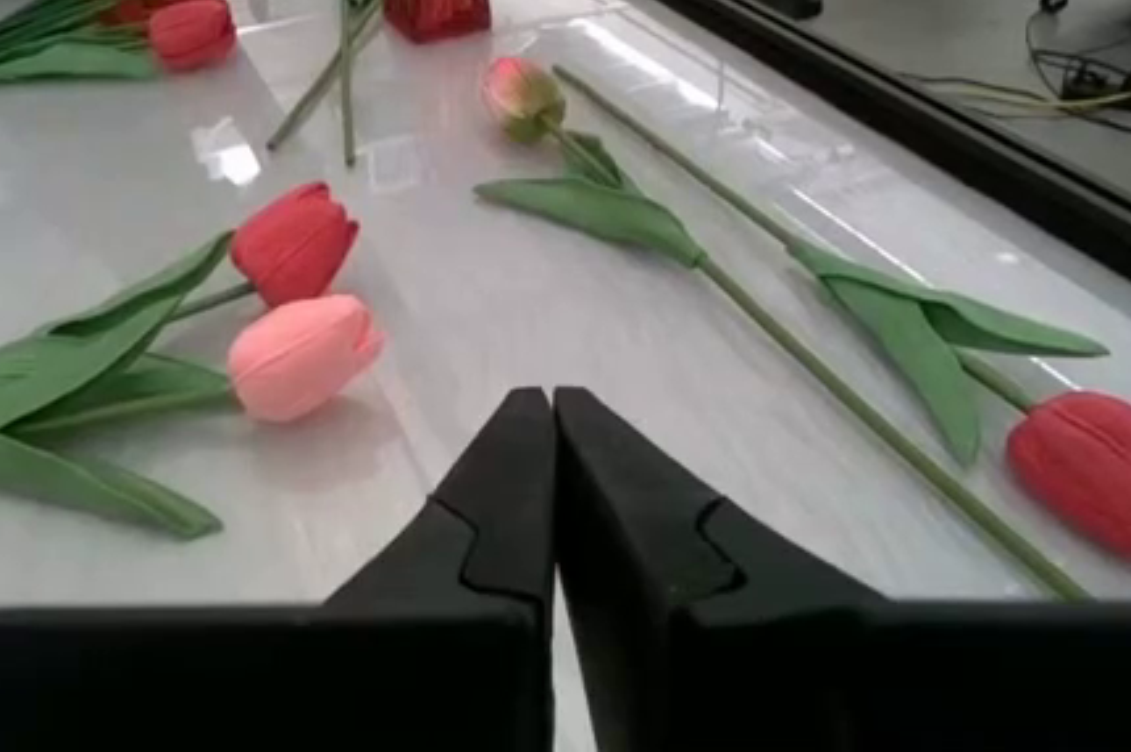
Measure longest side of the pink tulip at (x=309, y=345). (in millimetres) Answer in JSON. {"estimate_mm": 45}
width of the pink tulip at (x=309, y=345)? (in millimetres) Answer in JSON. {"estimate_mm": 30}
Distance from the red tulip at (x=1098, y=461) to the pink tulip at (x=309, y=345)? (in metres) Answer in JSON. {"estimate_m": 0.215}
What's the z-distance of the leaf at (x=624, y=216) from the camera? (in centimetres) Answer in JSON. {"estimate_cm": 32.8}
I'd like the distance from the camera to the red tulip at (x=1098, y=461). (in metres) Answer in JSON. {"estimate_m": 0.219}
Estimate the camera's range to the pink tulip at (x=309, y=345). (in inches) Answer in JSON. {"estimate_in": 9.9}
